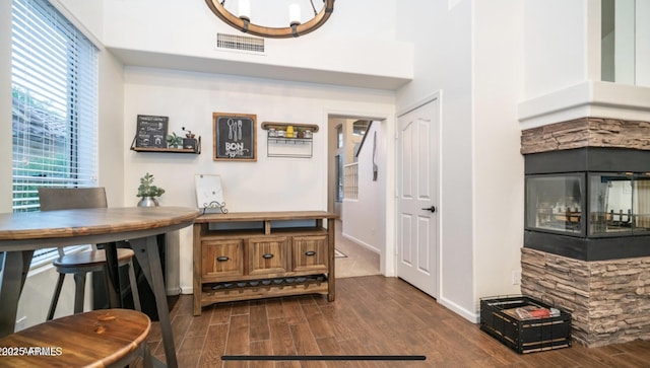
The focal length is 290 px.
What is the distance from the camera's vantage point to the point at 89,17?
2.51 m

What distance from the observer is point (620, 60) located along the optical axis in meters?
2.60

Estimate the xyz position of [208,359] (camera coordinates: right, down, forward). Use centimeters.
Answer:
(-80, 120, 198)

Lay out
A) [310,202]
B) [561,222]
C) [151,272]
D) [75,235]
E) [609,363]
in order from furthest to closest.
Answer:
[310,202] > [561,222] > [609,363] > [151,272] > [75,235]

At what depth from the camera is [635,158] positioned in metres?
2.26

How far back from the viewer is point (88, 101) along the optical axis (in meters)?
2.57

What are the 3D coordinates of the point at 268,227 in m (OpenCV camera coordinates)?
(-0.57, 0.44, 2.90)

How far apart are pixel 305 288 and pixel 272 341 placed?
0.79 m

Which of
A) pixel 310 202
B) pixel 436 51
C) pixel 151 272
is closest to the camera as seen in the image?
pixel 151 272

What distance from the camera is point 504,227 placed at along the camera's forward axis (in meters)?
2.58

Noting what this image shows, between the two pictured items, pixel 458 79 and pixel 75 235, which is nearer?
pixel 75 235

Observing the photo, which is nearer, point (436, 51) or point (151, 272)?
point (151, 272)

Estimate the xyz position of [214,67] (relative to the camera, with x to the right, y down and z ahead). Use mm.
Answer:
(-1198, -1270, 3139)

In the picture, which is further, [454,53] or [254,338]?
[454,53]

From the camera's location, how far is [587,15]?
2137 mm

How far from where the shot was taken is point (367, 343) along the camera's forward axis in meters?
2.17

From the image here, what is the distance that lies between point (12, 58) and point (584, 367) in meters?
4.06

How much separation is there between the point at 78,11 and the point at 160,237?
2.04 metres

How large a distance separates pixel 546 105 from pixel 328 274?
8.03 ft

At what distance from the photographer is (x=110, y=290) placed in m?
1.67

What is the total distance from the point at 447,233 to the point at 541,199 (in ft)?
2.77

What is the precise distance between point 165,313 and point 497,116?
2900mm

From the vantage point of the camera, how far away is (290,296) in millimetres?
3113
